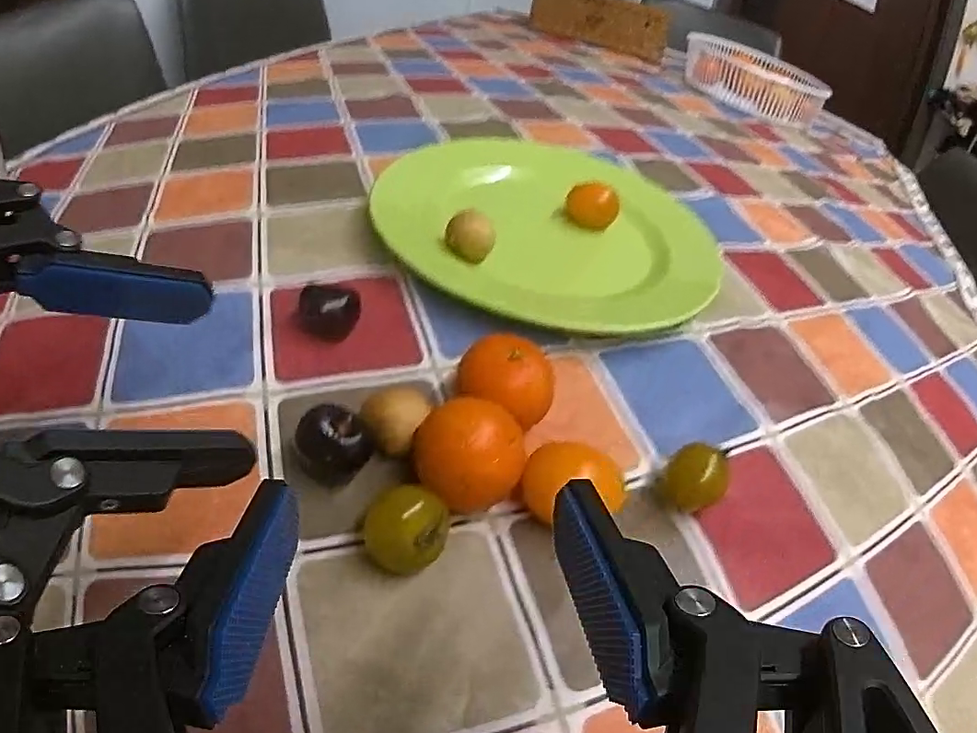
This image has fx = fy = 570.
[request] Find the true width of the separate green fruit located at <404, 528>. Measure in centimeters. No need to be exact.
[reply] Approximately 3 centimeters.
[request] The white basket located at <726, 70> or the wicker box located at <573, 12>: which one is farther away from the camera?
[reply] The wicker box is farther.
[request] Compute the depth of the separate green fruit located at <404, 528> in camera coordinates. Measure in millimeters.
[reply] Maybe 167 millimeters.
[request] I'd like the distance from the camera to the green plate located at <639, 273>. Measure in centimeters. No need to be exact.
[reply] Maybe 32 centimeters.
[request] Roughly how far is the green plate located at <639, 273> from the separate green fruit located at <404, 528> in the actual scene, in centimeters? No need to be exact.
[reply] ~22 centimeters
